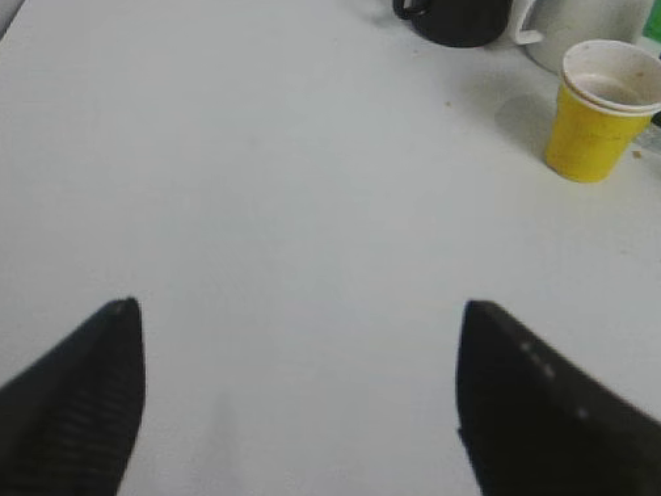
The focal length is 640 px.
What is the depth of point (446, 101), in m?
0.54
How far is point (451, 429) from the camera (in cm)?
34.7
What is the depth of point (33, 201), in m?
0.45
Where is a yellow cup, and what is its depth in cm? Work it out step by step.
Position in the image: (615, 84)
Edges: (599, 181), (624, 44)
Size in the image = sqrt((624 - 599)^2 + (181 - 44)^2) = 139 px
Actual size: about 9.8 cm
Depth = focal length * actual size / size in the image = 640 * 9.8 / 139 = 45.1 cm
